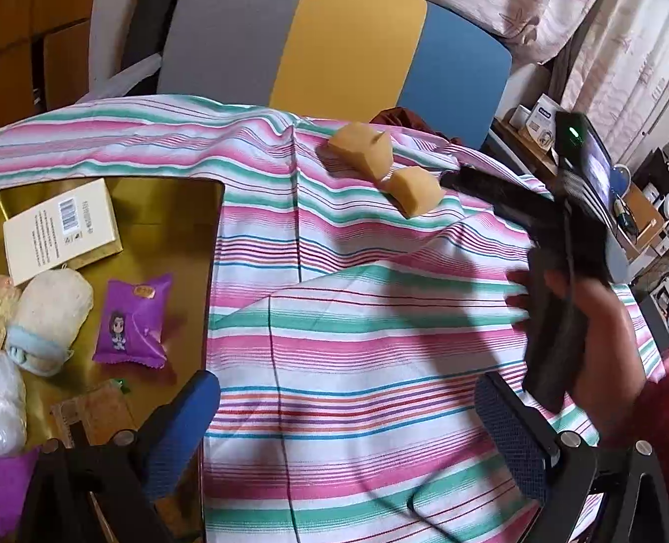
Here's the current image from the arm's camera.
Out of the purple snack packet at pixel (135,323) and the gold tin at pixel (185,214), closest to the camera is the purple snack packet.
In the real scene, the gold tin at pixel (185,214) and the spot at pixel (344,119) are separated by 76cm, point to point.
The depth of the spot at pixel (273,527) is 12cm.
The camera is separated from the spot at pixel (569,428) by 22cm.
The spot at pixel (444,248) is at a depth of 32cm.
